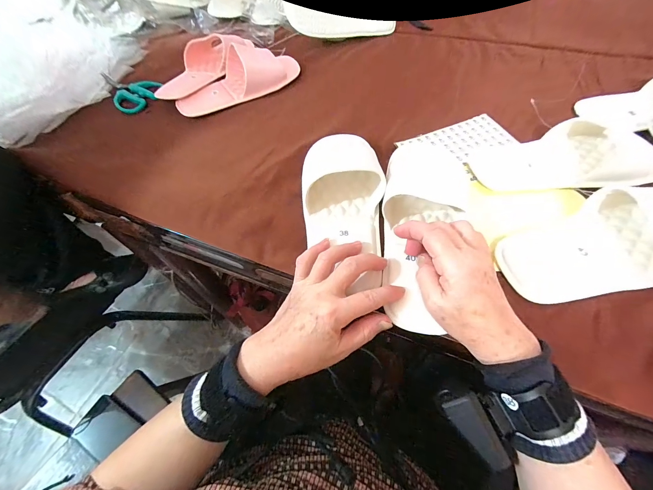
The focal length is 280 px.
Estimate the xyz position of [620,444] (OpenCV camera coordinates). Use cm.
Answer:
(48.6, 33.0, 45.8)

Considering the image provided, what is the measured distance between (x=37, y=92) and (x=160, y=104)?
20.5cm

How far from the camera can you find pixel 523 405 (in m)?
0.214

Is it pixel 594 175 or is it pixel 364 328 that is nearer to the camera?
pixel 364 328

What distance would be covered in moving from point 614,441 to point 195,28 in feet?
3.822

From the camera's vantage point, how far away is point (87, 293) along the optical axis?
68.9cm

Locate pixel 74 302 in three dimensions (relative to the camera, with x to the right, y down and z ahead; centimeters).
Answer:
(-62.1, 14.1, 68.3)

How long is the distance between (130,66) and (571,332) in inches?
32.49

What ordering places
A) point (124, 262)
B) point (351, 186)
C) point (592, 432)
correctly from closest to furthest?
point (592, 432) < point (351, 186) < point (124, 262)

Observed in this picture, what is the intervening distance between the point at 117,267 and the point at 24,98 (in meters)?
0.376

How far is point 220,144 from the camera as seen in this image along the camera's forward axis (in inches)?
16.57

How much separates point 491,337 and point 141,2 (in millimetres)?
920

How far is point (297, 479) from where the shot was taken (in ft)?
0.844

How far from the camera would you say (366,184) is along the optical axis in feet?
1.136

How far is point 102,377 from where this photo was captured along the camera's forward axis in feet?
3.409

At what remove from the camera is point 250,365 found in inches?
9.60

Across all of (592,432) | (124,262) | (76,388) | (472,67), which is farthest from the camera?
(76,388)

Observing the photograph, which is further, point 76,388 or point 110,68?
point 76,388

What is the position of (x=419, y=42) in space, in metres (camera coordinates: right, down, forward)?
(0.190, -0.410, 0.562)

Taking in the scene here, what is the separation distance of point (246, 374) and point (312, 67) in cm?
53.5

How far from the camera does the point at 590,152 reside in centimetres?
36.6

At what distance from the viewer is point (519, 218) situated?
1.047 ft

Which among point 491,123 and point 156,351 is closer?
point 491,123
